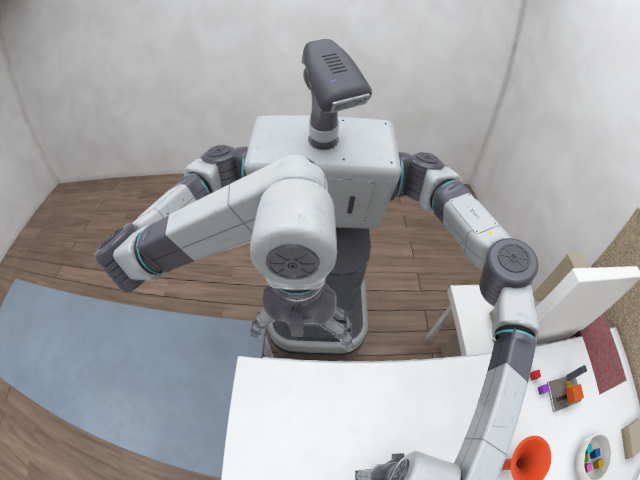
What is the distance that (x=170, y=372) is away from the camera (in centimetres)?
90.0

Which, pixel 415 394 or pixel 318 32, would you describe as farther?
pixel 318 32

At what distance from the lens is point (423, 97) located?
1935 mm

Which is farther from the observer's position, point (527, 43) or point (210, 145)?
point (210, 145)

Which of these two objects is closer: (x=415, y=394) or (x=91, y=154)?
(x=415, y=394)

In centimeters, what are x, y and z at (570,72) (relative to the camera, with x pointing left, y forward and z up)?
(-149.1, 101.0, 99.7)

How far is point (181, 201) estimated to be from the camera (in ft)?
1.766

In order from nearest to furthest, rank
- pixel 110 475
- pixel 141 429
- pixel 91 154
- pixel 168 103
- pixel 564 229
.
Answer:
1. pixel 141 429
2. pixel 110 475
3. pixel 564 229
4. pixel 168 103
5. pixel 91 154

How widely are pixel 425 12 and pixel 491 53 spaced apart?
0.614m

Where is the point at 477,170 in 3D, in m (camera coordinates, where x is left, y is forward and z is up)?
(-1.486, 2.353, 0.656)

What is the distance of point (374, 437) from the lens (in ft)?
1.768

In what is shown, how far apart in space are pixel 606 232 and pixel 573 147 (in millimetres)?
541

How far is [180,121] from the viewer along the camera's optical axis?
212.4cm

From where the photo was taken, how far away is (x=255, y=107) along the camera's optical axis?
206.2cm

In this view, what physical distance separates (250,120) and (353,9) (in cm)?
119.1

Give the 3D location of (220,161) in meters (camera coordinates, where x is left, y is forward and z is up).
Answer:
(0.234, 0.626, 0.185)

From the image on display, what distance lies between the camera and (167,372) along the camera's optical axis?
899 mm

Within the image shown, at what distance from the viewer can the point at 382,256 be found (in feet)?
6.198

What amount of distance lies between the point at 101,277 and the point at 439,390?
2210mm

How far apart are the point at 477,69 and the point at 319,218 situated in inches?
90.68

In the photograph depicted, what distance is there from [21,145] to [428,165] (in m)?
3.956

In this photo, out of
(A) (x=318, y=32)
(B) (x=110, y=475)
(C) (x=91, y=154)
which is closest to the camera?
(B) (x=110, y=475)

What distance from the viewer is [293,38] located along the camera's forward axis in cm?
165.1
